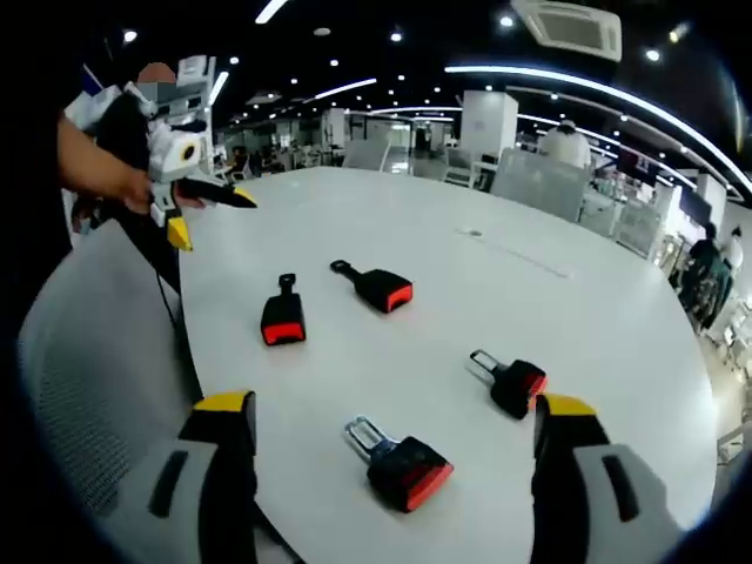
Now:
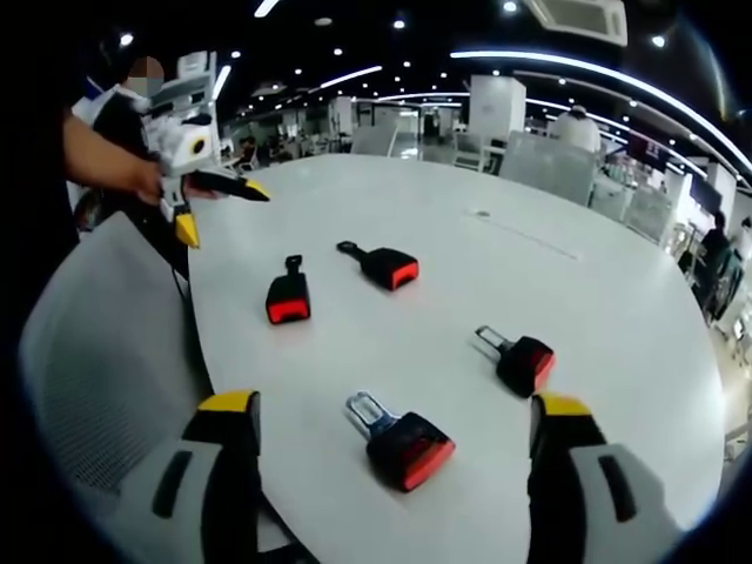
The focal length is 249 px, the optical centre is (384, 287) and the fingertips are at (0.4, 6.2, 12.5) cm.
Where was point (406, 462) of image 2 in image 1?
[406, 485]
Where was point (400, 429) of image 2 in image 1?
[399, 453]
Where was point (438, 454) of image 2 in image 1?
[437, 476]
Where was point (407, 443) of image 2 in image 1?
[406, 466]
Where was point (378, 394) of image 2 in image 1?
[376, 419]
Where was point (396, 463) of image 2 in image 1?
[397, 486]
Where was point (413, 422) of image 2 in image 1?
[412, 446]
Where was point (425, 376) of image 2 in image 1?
[422, 400]
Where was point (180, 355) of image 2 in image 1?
[171, 366]
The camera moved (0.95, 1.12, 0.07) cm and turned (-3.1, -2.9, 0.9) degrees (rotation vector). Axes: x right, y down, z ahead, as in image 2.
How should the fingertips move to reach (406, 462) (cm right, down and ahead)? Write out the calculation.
In image 1: (406, 485)
Lens distortion: too large to triangulate
Depth by eye: about 13.0 cm
Right of the camera: about 1.4 cm
Down from the camera: about 11.1 cm
From the fingertips = (right, down, depth) - fingertips = (1.4, 11.1, 13.0) - (0.4, 6.2, 12.5) = (1.0, 4.9, 0.5) cm
Between the fingers? no
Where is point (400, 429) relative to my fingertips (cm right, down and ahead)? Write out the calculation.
In image 1: (399, 453)
Lens distortion: too large to triangulate
Depth by eye: about 15.0 cm
Right of the camera: about 1.0 cm
Down from the camera: about 9.7 cm
From the fingertips = (right, down, depth) - fingertips = (1.0, 9.7, 15.0) - (0.4, 6.2, 12.5) = (0.6, 3.5, 2.5) cm
Between the fingers? no
